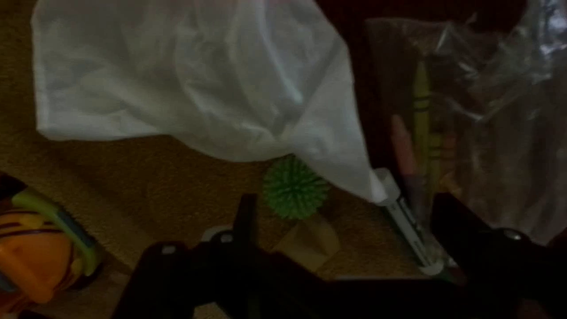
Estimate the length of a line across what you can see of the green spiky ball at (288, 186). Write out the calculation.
Actual size ≈ 3.7 cm
Edges: (268, 169), (316, 211)
Size in the image = √((316 - 268)² + (211 - 169)²) = 64 px
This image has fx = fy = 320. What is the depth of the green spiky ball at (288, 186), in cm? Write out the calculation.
Depth = focal length · actual size / size in the image = 320 · 3.7 / 64 = 18.5 cm
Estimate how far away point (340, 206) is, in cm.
21.0
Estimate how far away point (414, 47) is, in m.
0.161
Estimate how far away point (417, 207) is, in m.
0.206
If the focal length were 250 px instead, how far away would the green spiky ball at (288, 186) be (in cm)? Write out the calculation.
Depth = focal length · actual size / size in the image = 250 · 3.7 / 64 = 14.5 cm
